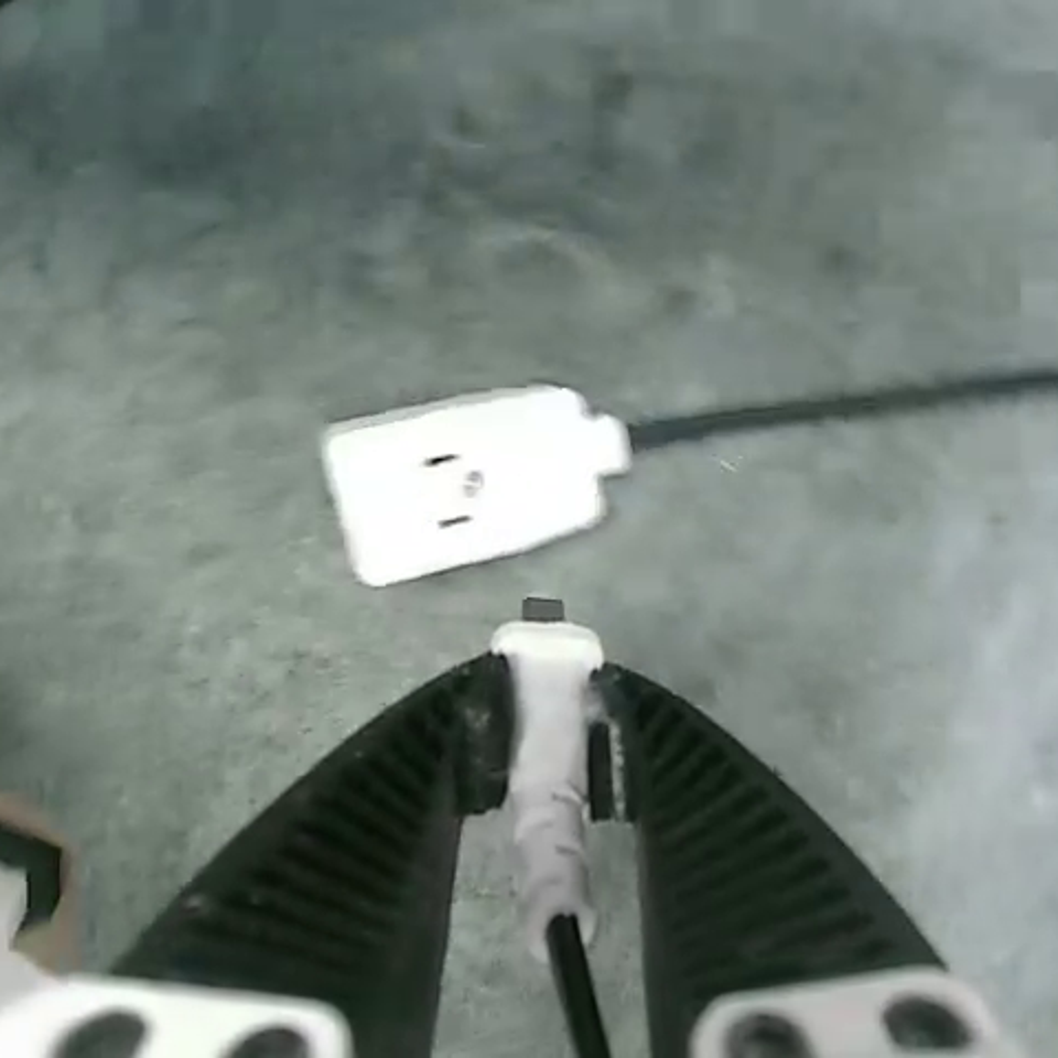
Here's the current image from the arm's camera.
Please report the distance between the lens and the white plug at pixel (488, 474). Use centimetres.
Around 18.4 centimetres.
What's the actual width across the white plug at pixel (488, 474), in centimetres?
Around 3.0 centimetres.
